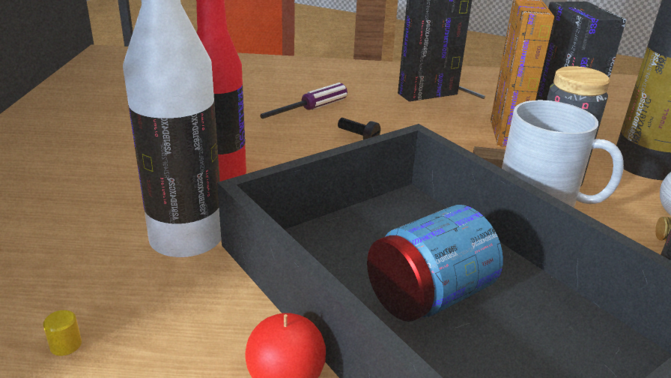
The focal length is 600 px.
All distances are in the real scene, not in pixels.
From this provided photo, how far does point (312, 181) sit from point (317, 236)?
0.189 ft

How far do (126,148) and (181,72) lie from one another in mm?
319

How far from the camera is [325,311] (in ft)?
1.51

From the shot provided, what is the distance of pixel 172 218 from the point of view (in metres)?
0.57

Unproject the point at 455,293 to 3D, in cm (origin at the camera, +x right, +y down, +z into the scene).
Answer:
(10.0, 8.7, 50.0)

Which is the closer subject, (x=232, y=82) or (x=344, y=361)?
(x=344, y=361)

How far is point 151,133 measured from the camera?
0.53 metres

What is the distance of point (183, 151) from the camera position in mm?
537

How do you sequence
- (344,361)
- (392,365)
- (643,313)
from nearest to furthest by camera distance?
(392,365), (344,361), (643,313)

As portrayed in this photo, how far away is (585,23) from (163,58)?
541 mm

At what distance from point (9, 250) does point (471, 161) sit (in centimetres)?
47.7

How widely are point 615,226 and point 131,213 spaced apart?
1.765 ft

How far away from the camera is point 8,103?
87.9 centimetres

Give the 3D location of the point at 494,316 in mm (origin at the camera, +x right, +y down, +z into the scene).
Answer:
(142, 113, 535)

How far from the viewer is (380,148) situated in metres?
0.67

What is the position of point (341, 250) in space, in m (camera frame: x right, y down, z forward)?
(0.006, 0.062, 0.610)

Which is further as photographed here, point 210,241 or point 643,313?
point 210,241

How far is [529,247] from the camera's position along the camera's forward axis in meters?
0.60

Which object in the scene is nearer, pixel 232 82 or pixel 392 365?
pixel 392 365

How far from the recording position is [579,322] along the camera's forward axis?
532mm

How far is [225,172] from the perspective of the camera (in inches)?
27.95

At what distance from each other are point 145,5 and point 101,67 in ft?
1.96

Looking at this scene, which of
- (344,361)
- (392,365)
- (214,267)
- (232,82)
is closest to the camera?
(392,365)
